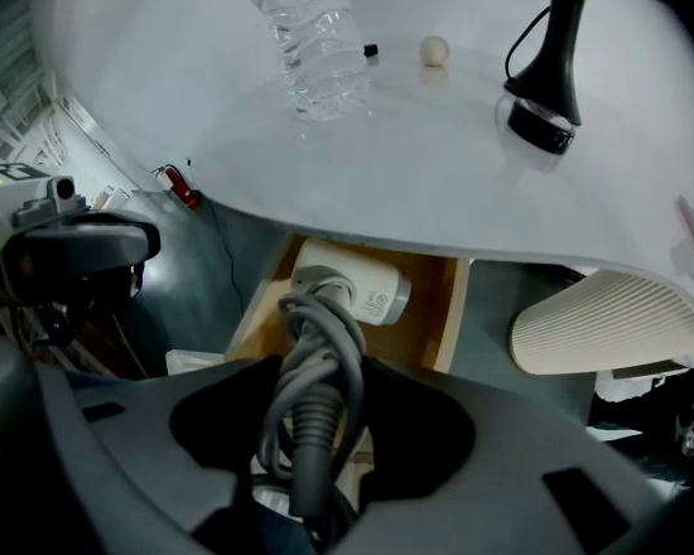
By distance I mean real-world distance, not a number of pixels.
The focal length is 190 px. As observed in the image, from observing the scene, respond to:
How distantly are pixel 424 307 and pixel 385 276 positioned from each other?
14.9cm

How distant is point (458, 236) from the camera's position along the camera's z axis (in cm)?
6.9

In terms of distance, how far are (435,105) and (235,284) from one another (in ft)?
3.943

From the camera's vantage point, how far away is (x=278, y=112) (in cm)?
15.6

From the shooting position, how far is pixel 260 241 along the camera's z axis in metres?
1.115

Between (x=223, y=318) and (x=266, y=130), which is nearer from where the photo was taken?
(x=266, y=130)

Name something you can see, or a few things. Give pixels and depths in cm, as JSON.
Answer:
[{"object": "open wooden drawer", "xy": [448, 313], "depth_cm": 18.1}, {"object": "white hair dryer", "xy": [351, 283], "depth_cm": 15.1}]

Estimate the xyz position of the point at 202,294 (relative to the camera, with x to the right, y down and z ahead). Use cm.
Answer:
(-93.2, 12.3, 104.5)

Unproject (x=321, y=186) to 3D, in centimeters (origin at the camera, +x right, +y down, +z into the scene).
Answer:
(-1.3, -4.8, 9.3)

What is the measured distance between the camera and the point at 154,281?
114.8 cm

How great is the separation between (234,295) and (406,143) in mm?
1171

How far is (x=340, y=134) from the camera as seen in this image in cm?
11.2

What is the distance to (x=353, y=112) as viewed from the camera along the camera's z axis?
0.396 feet

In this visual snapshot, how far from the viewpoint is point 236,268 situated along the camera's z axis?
107.7 centimetres

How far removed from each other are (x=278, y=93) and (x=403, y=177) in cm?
26.8

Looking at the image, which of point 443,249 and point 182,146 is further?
point 182,146

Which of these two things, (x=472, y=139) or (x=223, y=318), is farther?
(x=223, y=318)

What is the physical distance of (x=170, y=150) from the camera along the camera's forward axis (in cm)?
89.3
